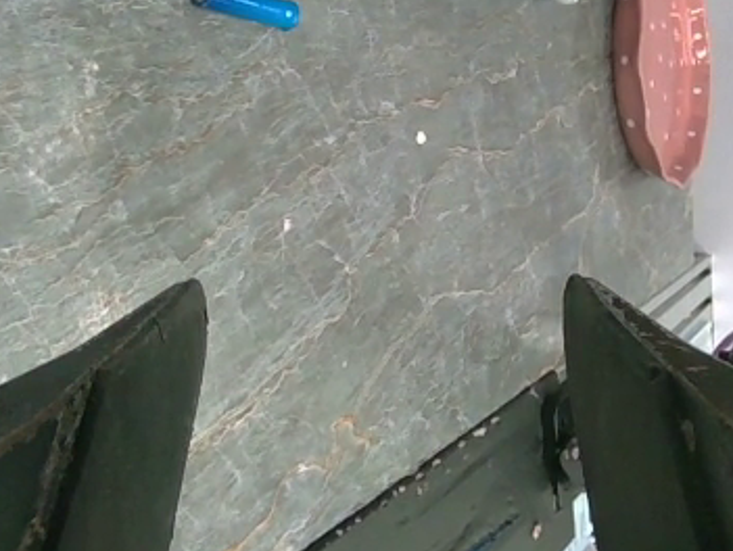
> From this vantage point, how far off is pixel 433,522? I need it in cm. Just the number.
39.6
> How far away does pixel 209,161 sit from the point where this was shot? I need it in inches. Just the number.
10.6
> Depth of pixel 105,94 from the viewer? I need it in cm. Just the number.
23.5
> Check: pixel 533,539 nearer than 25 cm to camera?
Nope
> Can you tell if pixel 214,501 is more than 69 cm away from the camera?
Nope
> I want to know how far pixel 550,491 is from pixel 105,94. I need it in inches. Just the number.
14.5
